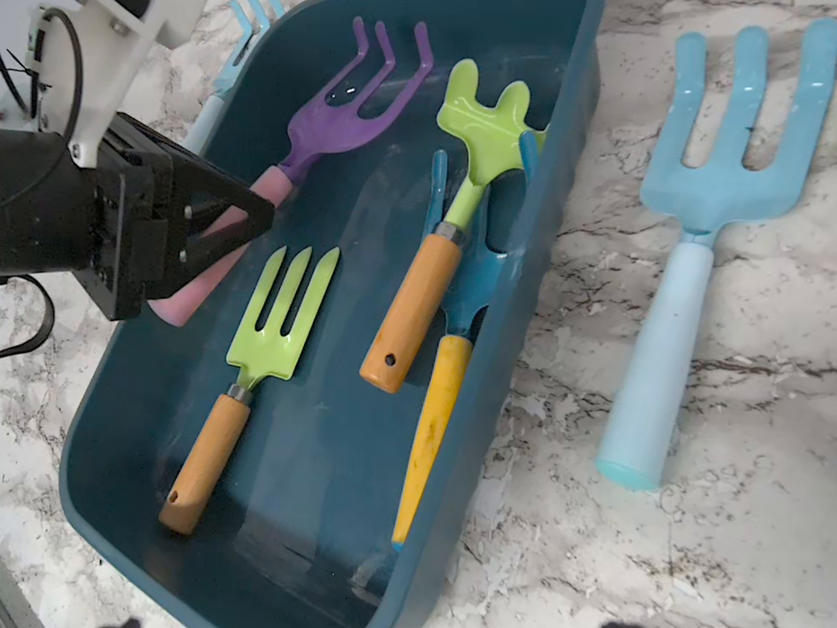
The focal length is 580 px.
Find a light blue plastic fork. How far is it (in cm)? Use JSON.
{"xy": [715, 195], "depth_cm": 26.4}
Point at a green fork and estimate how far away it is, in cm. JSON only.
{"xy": [264, 352], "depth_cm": 37.4}
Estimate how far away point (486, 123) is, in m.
0.307
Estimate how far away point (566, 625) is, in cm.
23.6
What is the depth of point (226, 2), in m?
0.616
